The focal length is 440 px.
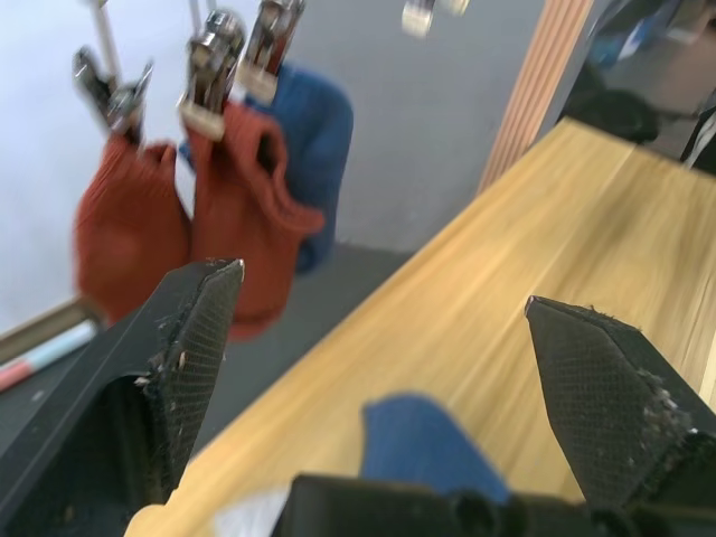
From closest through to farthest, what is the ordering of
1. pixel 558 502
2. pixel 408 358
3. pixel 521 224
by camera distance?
pixel 558 502, pixel 408 358, pixel 521 224

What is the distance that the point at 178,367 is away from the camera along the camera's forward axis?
0.06 metres

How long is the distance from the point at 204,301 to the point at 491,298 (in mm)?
291

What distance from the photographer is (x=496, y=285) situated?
1.128ft

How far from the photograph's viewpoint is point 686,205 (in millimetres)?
432

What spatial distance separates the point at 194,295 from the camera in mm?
74

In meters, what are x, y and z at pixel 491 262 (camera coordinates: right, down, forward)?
(0.110, -0.004, 0.364)

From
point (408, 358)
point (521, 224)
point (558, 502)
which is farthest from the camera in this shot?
point (521, 224)

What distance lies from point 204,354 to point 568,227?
0.40 meters

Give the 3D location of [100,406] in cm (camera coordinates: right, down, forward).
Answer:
(-3.4, 1.8, 5.8)

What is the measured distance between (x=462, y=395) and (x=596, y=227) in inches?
9.25

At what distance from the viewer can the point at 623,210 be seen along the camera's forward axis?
0.42 meters

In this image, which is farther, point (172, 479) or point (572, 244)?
point (572, 244)

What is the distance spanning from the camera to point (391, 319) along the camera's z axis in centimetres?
31.6

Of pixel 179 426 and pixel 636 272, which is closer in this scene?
pixel 179 426

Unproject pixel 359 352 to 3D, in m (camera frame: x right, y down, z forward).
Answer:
(0.001, 0.057, 0.293)

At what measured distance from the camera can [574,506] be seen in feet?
0.17

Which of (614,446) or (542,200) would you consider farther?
(542,200)

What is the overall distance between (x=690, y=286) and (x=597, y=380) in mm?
365

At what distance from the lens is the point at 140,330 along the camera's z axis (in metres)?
0.07

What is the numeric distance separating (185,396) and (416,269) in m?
0.30

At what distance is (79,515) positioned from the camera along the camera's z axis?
0.06m
